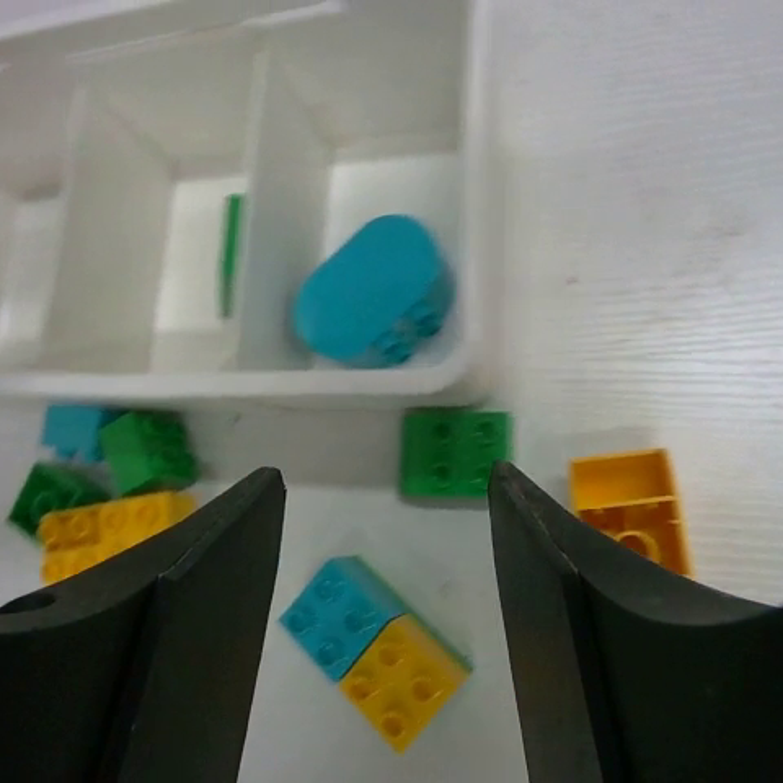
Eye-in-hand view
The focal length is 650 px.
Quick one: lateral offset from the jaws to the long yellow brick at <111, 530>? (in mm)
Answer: 113 millimeters to the left
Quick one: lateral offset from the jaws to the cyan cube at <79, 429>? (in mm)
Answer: 138 millimeters to the left
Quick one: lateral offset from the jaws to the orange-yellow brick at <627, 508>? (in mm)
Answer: 72 millimeters to the right
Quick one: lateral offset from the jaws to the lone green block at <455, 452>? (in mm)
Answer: 23 millimeters to the right
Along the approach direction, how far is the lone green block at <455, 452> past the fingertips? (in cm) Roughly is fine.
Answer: Approx. 5 centimeters
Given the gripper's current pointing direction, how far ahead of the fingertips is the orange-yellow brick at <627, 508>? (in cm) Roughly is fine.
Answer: Approx. 2 centimeters
